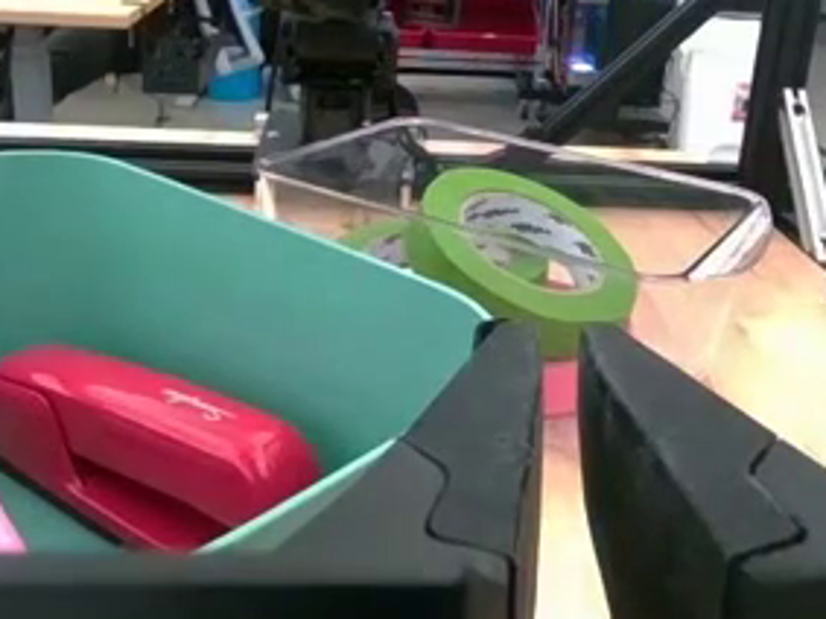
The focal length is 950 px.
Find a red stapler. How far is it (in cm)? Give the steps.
Location: (161, 459)
Endpoints: (107, 532), (169, 374)
Apparent size = sqrt((169 - 107)^2 + (532 - 374)^2) = 170 px
Real size: about 6.2 cm
Depth = focal length * real size / apparent size = 950 * 6.2 / 170 = 34.6 cm
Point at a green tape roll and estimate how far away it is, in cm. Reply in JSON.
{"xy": [491, 200], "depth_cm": 51.5}
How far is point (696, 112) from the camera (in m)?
3.988
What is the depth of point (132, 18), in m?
2.017
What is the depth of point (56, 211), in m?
0.415
